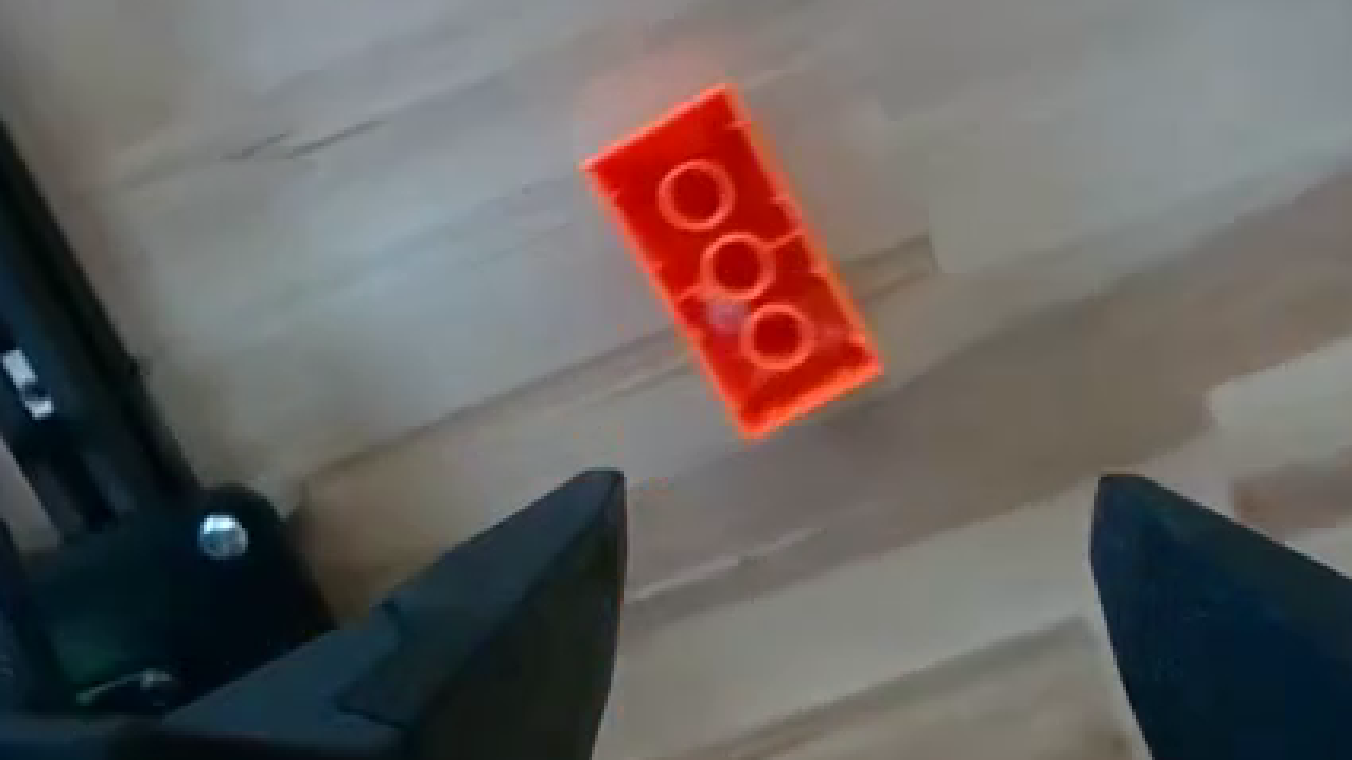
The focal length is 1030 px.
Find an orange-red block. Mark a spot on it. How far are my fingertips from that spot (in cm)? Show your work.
Where the fingertips would meet: pixel (878, 527), depth: about 11.0 cm
Orange-red block: pixel (688, 182), depth: about 19.9 cm
Forward = object depth - fingertip depth = 19.9 - 11.0 = 8.9 cm
Right of the fingertips: about -2.8 cm
Down from the fingertips: about -5.1 cm
Straight-line distance = sqrt(forward^2 + right^2 + down^2) = sqrt(8.9^2 + (-2.8)^2 + (-5.1)^2) = 10.6 cm
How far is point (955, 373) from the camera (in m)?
0.229
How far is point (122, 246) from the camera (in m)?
0.216
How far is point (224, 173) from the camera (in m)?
0.213
